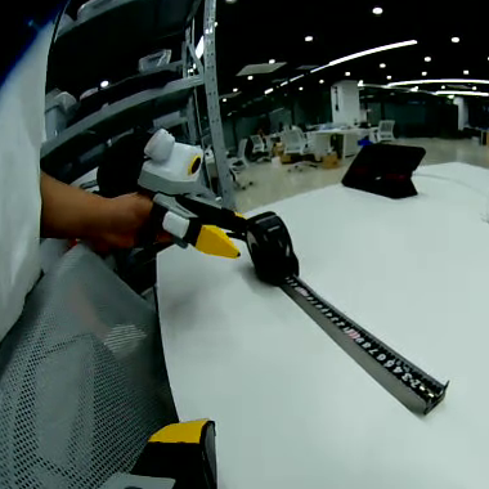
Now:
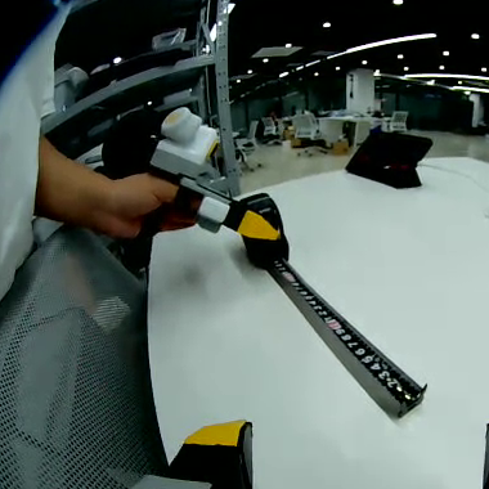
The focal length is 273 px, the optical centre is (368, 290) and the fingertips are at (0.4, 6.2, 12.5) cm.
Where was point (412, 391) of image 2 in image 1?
[435, 389]
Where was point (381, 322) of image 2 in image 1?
[394, 325]
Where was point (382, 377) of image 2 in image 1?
[405, 379]
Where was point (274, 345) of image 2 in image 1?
[295, 357]
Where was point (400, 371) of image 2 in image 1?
[422, 372]
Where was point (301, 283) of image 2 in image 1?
[315, 297]
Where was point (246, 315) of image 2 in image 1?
[262, 330]
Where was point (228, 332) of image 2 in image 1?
[244, 346]
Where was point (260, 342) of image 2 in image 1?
[281, 355]
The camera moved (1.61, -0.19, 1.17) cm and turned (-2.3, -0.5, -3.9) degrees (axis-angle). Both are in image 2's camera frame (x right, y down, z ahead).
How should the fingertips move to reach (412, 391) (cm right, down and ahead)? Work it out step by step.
Match in image 1: (435, 389)
Lens distortion: too large to triangulate
Depth ≈ 18.5 cm
Right of the camera ≈ 3.2 cm
Down from the camera ≈ 7.3 cm
Offset = (right, down, depth) - fingertips = (3.2, 7.3, 18.5) - (0.4, 6.2, 12.5) = (2.8, 1.1, 6.0) cm
Between the fingers? no
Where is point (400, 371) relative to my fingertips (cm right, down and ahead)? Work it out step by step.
Match in image 1: (422, 372)
Lens distortion: small
Corrected for the turn = (422, 372) rotated by (2.3, 0.5, 3.9) degrees = (419, 364)
Disparity in x = 419 - 400 = 19 px
Pixels from centre = 419 - 368 = 51 px
Depth = (focal length * move right - pixels from centre * move ahead) / disparity = (273 * 1.61 - 51 * 1.17) / 19 = (439.53 - 59.67) / 19 = 379.86 / 19 = 20.0 cm
Right of the camera ≈ 2.4 cm
Down from the camera ≈ 6.1 cm
Offset = (right, down, depth) - fingertips = (2.4, 6.1, 20.0) - (0.4, 6.2, 12.5) = (2.0, -0.1, 7.5) cm
Between the fingers? no
